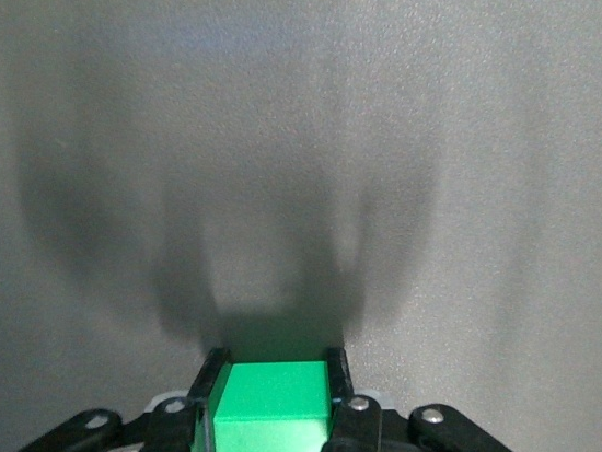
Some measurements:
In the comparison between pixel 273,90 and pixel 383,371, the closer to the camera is pixel 273,90.
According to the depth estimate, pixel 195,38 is 5.3 inches from the camera.
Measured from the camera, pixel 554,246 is 5.7 inches away.
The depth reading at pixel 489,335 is 6.1 inches.
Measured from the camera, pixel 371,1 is 5.1 inches away.
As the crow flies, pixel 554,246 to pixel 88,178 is 6.4 inches.
